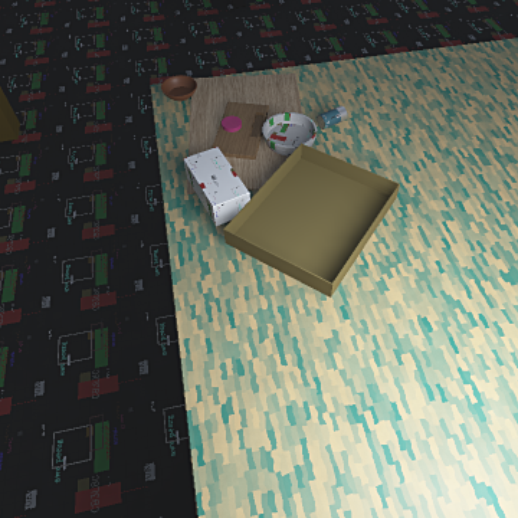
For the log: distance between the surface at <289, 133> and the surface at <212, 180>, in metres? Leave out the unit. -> 0.249
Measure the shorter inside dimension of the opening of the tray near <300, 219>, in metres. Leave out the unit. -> 0.213
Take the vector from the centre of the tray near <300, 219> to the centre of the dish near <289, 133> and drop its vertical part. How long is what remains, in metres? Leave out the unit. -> 0.232
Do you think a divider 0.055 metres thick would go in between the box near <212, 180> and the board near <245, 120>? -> No.
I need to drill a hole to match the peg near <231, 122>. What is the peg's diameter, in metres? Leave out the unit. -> 0.044
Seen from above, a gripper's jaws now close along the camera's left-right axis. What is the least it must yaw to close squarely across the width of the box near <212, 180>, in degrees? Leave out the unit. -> 24
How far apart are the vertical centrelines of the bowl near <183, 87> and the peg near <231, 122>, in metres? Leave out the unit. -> 0.177
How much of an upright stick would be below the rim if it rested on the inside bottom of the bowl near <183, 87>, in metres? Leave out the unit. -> 0.020
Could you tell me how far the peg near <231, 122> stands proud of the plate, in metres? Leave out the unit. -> 0.009
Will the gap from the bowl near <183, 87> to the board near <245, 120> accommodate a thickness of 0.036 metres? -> Yes.
